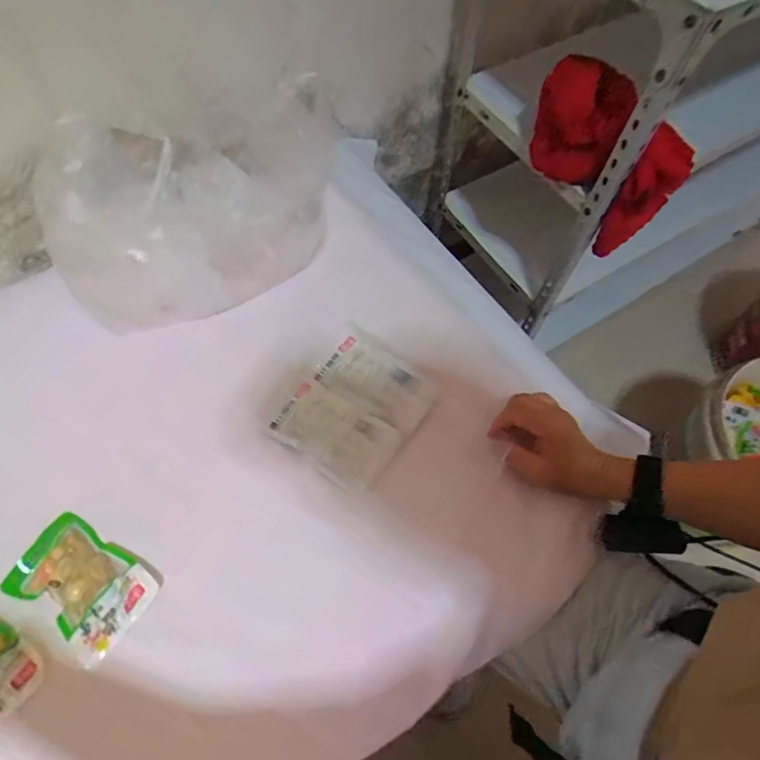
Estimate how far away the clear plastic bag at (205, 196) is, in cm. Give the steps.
Edges: (32, 194), (338, 137)
Real size ≈ 32.8 cm
Size in pixels = √((338 − 32)² + (194 − 137)²) = 311 px
Focal length ≈ 500 px
Distance = focal length × real size ÷ size in pixels = 500 × 32.8 ÷ 311 = 52.7 cm
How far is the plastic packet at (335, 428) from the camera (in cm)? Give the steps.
Edges: (287, 401), (387, 467)
Real size ≈ 12.5 cm
Size in pixels = √((387 − 287)² + (467 − 401)²) = 120 px
Distance = focal length × real size ÷ size in pixels = 500 × 12.5 ÷ 120 = 52.1 cm
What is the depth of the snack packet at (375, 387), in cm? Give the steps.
Edges: (334, 351), (429, 410)
Real size ≈ 12.4 cm
Size in pixels = √((429 − 334)² + (410 − 351)²) = 112 px
Distance = focal length × real size ÷ size in pixels = 500 × 12.4 ÷ 112 = 55.4 cm
